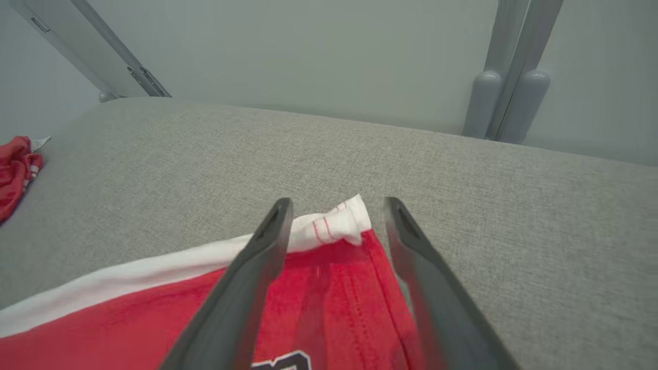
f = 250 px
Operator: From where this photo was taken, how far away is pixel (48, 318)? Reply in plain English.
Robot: That's 158 millimetres.
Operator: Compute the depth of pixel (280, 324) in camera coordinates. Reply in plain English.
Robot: Approximately 135 millimetres.
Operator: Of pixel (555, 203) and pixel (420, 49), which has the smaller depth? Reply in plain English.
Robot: Pixel (555, 203), it seems.
